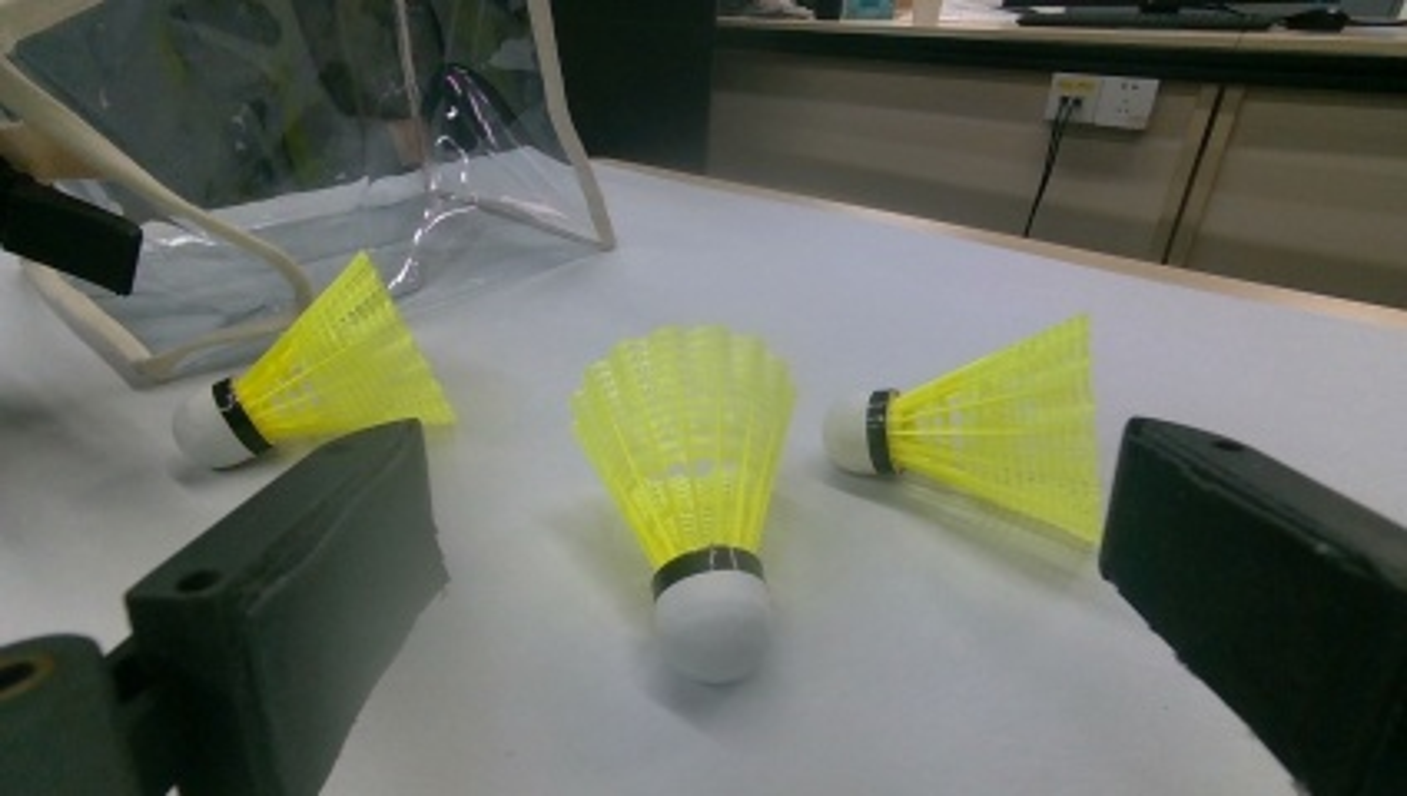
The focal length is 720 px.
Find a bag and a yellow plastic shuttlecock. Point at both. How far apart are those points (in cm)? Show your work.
Bag: at (300, 131), depth ~ 31.1 cm
Yellow plastic shuttlecock: at (681, 406), depth ~ 18.0 cm
Difference in the image plane ~ 20.7 cm
Depth difference = 31.1 - 18.0 = 13.1 cm
Straight-line distance = sqrt(difference in the image plane**2 + depth difference**2) = sqrt(20.7**2 + 13.1**2) = 24.5 cm
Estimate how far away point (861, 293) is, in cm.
37.0
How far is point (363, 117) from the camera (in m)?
0.329
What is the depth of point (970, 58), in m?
1.304
